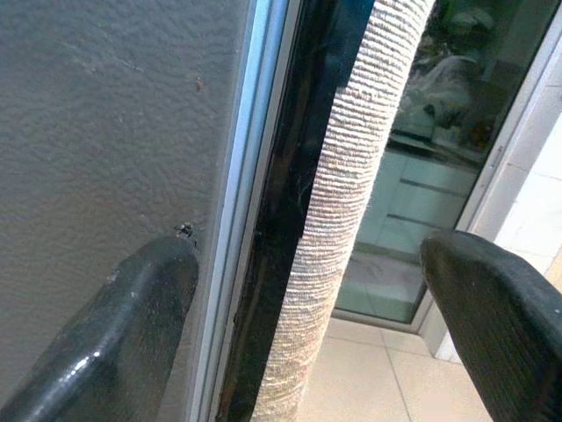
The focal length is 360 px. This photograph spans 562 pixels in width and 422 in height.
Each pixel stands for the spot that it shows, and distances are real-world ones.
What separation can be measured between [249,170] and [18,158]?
0.249ft

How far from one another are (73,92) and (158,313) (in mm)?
75

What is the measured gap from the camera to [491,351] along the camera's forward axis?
0.228 ft

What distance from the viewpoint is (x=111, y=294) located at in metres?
0.06

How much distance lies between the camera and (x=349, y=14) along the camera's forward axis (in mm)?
81

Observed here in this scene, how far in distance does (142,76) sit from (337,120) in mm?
53

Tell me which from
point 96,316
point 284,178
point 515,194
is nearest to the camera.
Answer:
point 96,316

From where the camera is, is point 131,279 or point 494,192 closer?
point 131,279

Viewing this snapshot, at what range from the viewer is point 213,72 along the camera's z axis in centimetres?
9.4

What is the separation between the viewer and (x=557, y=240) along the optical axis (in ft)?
3.28

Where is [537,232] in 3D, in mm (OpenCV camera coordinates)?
(727, 60, 999)

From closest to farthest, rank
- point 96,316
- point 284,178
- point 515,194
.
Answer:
1. point 96,316
2. point 284,178
3. point 515,194

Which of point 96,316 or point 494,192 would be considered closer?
point 96,316

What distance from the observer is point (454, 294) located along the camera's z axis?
0.08 m

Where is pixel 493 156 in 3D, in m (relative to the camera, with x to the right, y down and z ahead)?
(0.604, -0.160, 1.010)

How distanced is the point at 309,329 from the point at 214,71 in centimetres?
9.1

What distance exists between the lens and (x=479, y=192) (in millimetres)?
1045

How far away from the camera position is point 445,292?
89 mm

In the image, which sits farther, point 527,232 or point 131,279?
point 527,232

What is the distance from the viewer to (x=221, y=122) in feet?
0.34

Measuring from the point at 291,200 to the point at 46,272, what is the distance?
95 millimetres

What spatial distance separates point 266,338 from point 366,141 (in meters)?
0.07

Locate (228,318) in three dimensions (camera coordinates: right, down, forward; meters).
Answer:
(-0.017, 0.033, 0.108)
